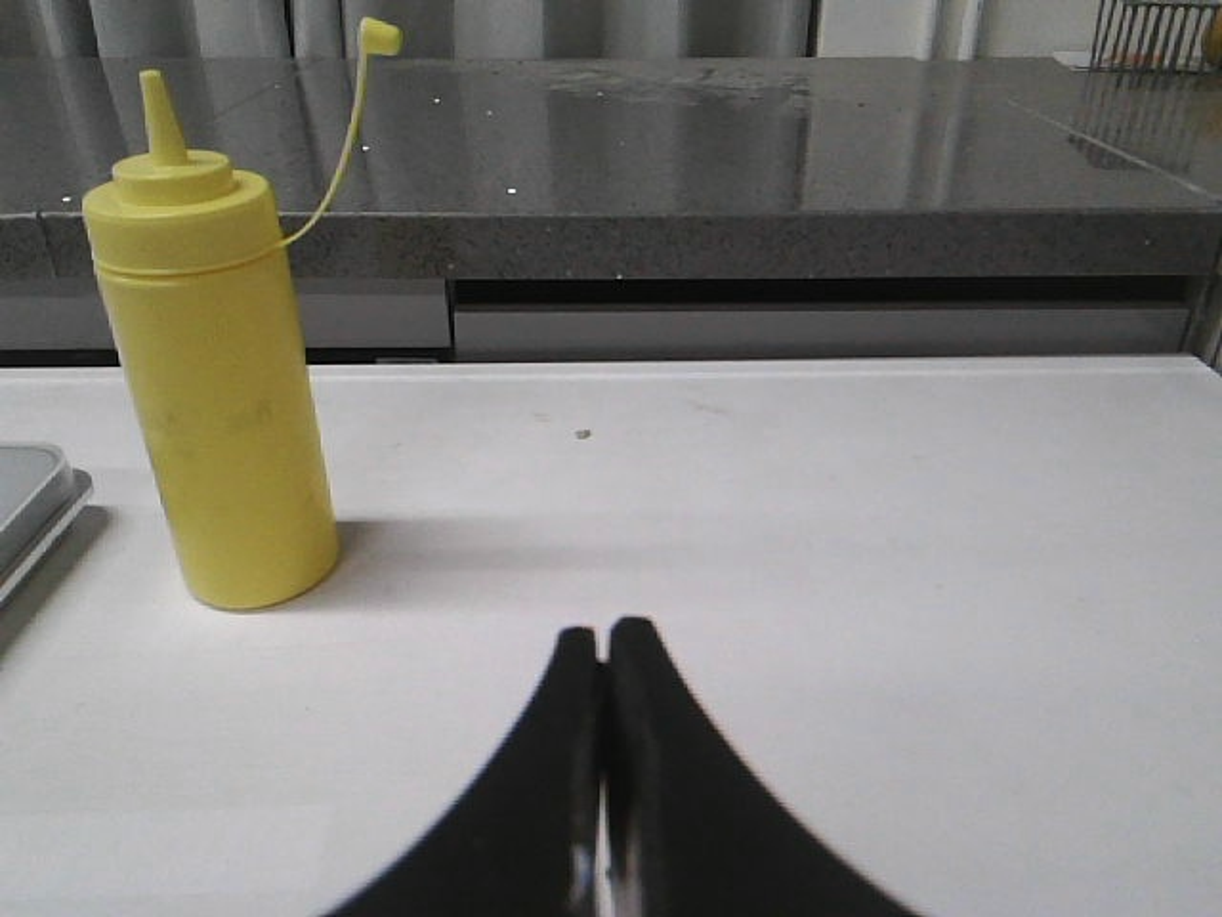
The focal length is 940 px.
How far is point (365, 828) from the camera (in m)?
0.294
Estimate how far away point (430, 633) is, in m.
0.372
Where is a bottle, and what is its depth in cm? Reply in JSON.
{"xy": [188, 243], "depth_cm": 30.7}
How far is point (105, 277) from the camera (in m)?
0.314
